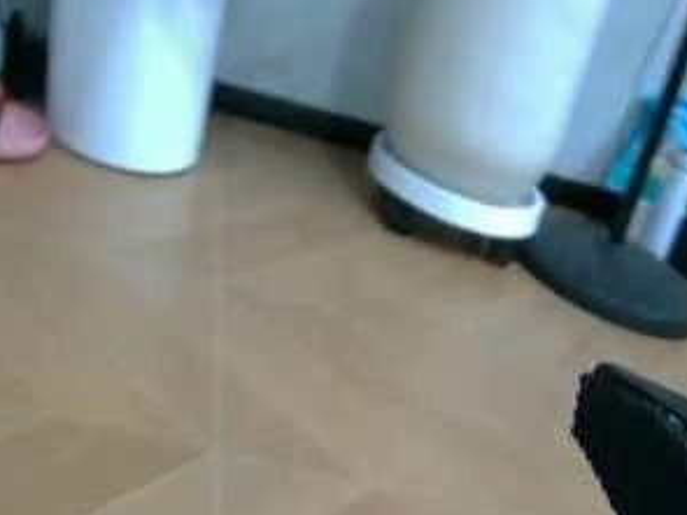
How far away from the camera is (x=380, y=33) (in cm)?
207.6

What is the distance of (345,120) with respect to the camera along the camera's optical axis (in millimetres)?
2118

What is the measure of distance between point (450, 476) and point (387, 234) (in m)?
0.697

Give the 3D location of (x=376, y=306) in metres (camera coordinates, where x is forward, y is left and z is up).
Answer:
(1.402, -0.053, -0.069)

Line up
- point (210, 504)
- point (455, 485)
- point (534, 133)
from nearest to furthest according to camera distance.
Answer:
1. point (210, 504)
2. point (455, 485)
3. point (534, 133)

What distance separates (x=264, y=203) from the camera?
5.371 ft

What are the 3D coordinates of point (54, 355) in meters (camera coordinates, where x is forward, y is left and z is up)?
(0.976, 0.392, -0.097)

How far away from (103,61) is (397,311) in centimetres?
67.3

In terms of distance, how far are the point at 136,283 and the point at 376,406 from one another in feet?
1.350

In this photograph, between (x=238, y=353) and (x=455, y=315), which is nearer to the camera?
(x=238, y=353)

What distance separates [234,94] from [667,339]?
1120 mm

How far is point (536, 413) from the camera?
1283mm

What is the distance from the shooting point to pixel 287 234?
1.536 m

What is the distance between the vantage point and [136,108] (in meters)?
1.501

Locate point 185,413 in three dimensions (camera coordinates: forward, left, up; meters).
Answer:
(0.973, 0.210, -0.154)

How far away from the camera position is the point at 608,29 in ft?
7.127

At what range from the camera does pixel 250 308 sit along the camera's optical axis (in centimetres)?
125.5

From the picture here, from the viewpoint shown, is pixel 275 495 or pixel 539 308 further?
pixel 539 308

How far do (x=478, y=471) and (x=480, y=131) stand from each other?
68.0 centimetres

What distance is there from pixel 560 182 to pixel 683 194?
0.330m

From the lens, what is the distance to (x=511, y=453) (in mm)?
1160

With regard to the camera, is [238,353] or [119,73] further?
[119,73]

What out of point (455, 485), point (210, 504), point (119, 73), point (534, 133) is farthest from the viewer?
point (534, 133)
